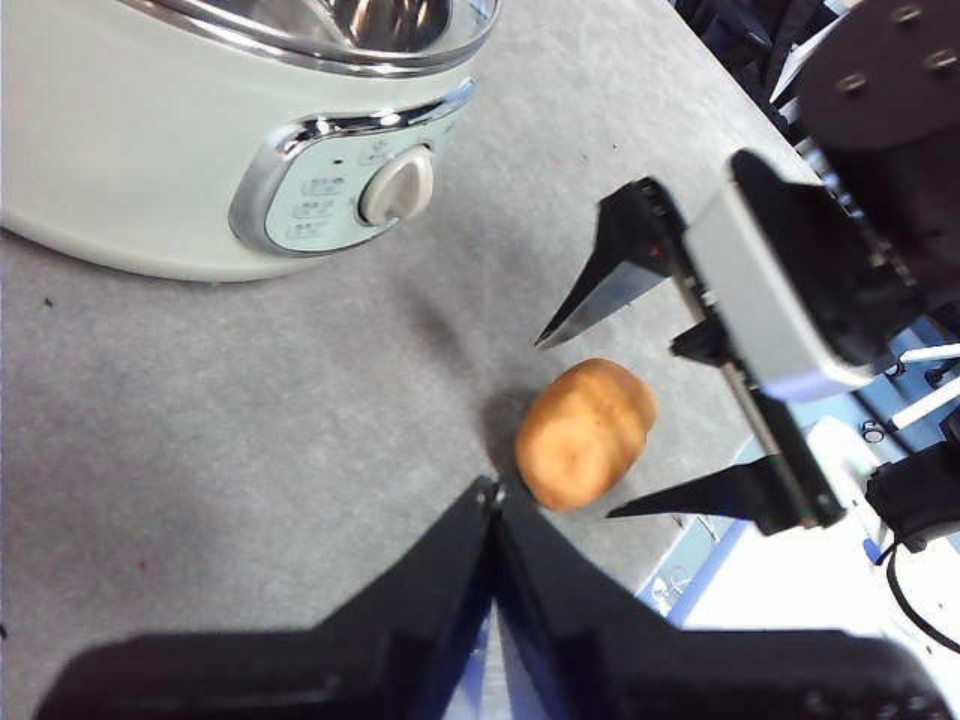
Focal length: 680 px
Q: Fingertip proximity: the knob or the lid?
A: the lid
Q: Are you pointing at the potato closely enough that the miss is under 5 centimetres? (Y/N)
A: N
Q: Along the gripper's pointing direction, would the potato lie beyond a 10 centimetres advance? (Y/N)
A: Y
